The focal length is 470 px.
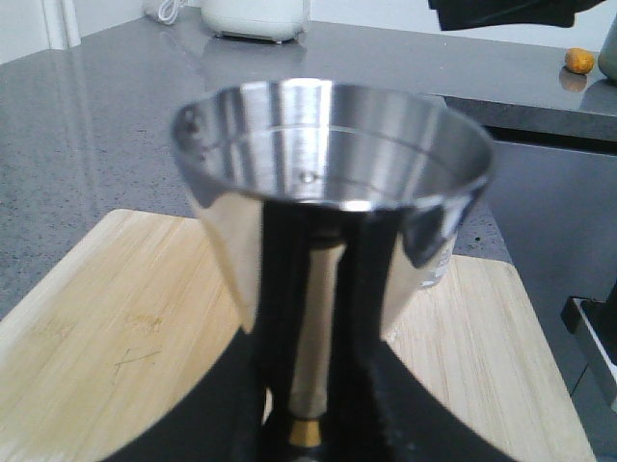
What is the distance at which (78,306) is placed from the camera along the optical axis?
9.86 inches

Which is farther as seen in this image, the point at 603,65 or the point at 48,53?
the point at 603,65

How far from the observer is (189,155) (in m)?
0.078

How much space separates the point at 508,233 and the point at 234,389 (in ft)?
2.816

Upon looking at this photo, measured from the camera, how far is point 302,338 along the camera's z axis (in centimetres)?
7.2

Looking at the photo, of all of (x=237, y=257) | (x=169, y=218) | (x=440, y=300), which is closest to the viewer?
(x=237, y=257)

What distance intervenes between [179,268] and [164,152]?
8.59 inches

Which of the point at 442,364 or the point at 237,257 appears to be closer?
the point at 237,257

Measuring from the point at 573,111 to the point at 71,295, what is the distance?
73.3 centimetres

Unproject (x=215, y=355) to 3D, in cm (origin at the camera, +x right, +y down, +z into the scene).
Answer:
(-4.5, 6.9, 23.0)

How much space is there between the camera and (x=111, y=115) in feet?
1.788

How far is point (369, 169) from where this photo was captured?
10.8 cm

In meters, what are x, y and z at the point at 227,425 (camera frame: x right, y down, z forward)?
(-0.011, 0.028, 0.062)

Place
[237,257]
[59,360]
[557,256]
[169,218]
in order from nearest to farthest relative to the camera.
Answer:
[237,257] → [59,360] → [169,218] → [557,256]

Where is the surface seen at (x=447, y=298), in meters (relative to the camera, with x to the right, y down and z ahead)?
(0.082, 0.051, 0.280)

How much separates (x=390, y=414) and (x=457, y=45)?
3.952ft

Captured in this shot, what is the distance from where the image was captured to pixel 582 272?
2.836 ft

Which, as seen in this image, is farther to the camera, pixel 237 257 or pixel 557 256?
pixel 557 256

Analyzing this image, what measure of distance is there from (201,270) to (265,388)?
0.680 feet

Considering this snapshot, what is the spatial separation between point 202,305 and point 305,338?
0.199 meters

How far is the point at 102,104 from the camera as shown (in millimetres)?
574

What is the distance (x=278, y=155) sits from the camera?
10.5 centimetres

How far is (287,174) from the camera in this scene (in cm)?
10.8
